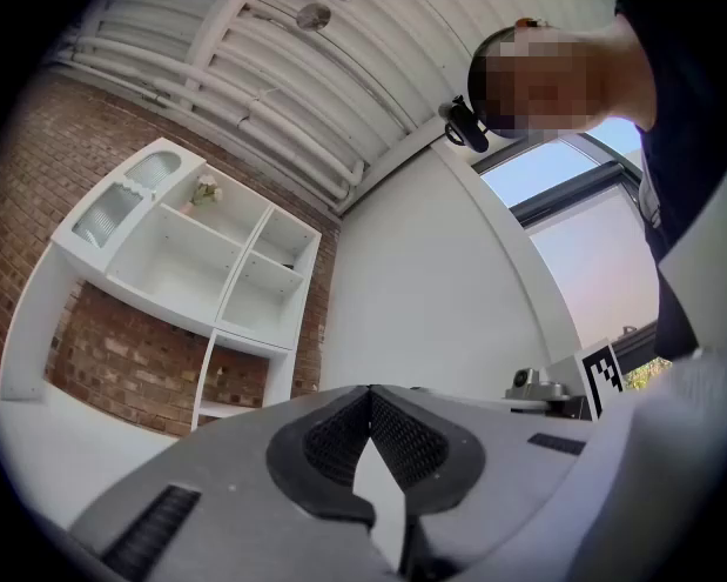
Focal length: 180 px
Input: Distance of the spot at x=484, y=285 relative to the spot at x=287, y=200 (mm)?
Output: 1472 millimeters
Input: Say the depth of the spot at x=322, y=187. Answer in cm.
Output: 132.5 centimeters
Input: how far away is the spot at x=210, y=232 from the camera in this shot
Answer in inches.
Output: 21.0 inches
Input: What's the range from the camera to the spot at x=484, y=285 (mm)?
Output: 547 millimeters
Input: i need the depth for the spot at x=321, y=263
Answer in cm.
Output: 132.0 centimeters
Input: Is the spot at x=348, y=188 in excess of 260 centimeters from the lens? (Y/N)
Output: N
